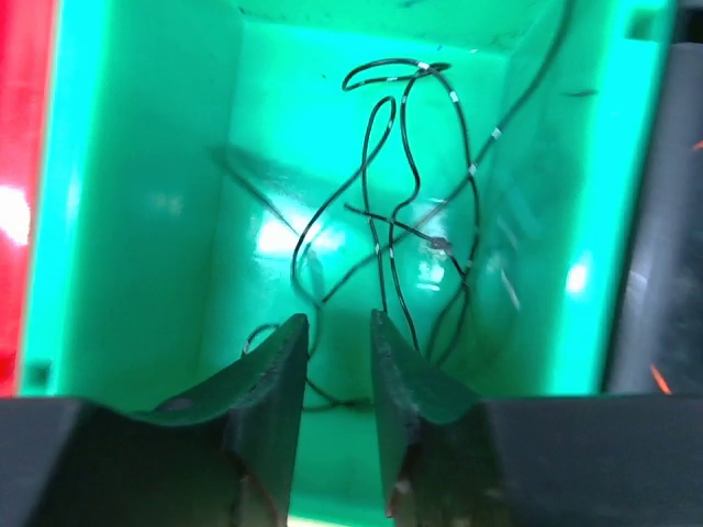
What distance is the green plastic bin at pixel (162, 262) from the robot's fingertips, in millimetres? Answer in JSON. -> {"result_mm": 59}
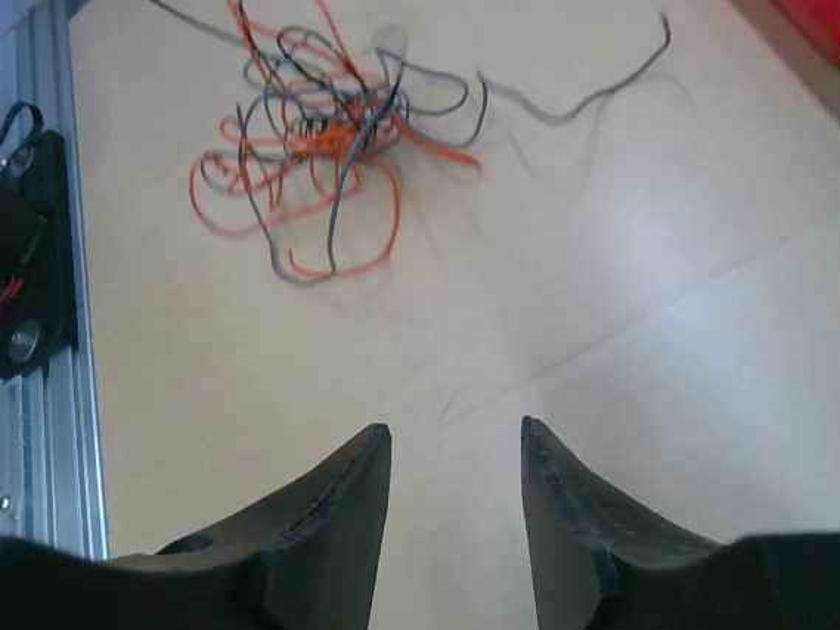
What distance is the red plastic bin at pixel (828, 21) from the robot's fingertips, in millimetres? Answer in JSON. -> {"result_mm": 177}
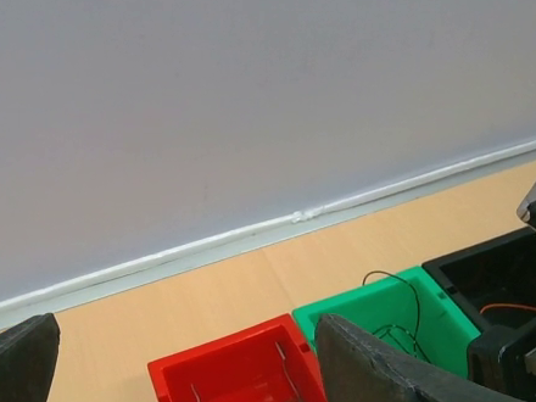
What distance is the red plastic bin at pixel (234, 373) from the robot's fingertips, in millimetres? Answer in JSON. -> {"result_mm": 256}
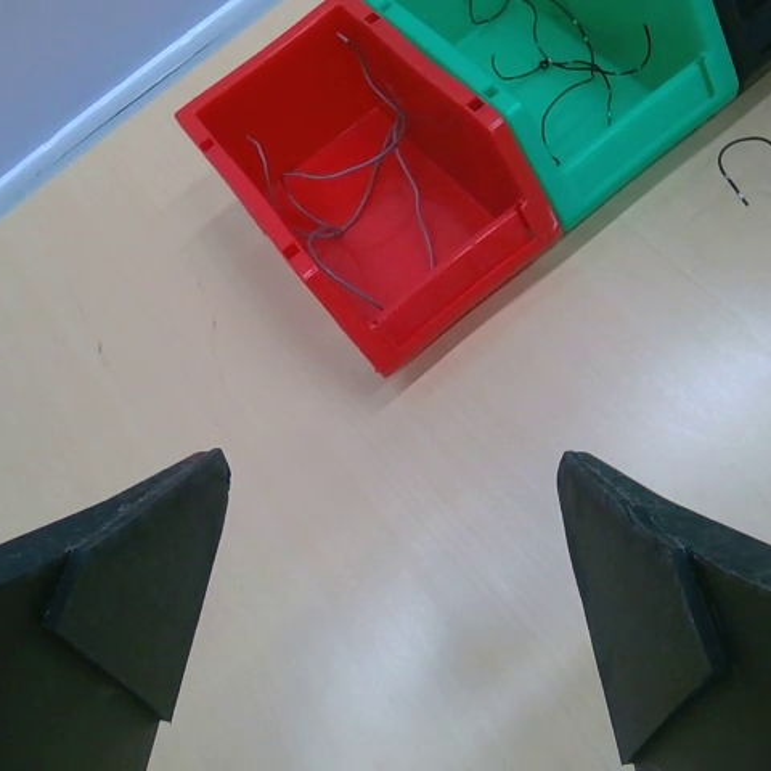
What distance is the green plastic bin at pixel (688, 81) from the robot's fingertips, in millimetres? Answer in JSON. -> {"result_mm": 282}
